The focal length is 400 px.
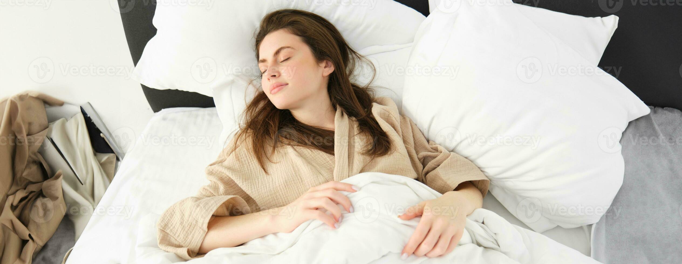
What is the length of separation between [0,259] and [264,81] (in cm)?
106

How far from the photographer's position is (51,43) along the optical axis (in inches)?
59.4

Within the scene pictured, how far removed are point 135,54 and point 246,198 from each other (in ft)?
2.57

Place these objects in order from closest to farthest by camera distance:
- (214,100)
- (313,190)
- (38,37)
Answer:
(313,190) < (214,100) < (38,37)

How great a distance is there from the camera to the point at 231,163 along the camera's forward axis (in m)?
1.06

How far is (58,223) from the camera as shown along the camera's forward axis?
1.44m

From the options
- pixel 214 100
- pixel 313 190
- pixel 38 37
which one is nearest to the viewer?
pixel 313 190

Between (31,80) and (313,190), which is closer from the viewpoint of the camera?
(313,190)

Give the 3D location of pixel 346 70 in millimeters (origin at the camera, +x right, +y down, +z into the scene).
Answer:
(19, -204, 1305)

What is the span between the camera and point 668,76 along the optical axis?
1229mm

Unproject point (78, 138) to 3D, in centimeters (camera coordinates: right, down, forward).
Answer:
(-103, 2, 156)

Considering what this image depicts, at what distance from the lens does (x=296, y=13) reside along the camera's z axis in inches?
47.9

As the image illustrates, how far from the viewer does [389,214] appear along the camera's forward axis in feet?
2.87

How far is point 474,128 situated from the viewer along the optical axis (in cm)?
106

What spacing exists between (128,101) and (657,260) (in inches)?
71.9

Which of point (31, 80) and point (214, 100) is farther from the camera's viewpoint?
point (31, 80)

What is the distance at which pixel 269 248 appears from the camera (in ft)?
2.85

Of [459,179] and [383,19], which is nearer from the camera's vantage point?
[459,179]

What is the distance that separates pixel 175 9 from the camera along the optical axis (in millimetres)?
1217

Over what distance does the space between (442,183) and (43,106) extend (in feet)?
5.01

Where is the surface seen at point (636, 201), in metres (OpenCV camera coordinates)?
(0.76, 0.18, 1.02)

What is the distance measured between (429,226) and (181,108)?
3.69ft

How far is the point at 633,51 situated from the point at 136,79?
1.61 meters
